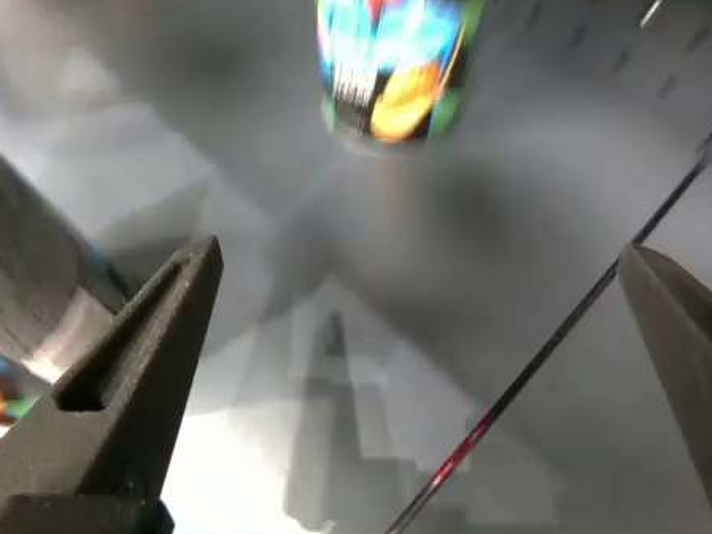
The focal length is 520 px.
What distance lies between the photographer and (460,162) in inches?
10.08

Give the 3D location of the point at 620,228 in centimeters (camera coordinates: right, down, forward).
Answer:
(12.5, -1.8, 23.8)

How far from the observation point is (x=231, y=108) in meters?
0.275

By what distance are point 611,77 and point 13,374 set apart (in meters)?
0.282

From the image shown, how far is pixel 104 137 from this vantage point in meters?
0.265

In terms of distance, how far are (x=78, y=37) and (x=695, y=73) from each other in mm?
327

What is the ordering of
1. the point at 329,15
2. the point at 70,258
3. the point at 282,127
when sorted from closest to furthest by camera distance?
the point at 70,258 → the point at 329,15 → the point at 282,127

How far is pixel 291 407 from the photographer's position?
19.7cm

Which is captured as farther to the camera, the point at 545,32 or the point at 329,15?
the point at 545,32

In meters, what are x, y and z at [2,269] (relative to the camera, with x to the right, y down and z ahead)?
(-0.085, 0.001, 0.131)

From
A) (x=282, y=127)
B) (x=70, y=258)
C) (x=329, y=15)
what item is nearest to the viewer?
(x=70, y=258)

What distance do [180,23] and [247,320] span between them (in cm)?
20.0

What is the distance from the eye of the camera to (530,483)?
0.183 m

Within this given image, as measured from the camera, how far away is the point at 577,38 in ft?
0.853

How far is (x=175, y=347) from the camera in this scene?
0.096 meters

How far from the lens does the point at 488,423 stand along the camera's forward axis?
0.194 meters

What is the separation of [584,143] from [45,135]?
0.890 feet

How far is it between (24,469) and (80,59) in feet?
0.952

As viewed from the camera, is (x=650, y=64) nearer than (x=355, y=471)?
No

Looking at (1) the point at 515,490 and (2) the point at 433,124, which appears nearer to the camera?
(1) the point at 515,490

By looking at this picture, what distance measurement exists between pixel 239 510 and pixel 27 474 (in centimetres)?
12.6

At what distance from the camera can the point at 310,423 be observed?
194 millimetres

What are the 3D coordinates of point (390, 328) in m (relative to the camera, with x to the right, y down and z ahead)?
(0.014, 0.025, 0.213)
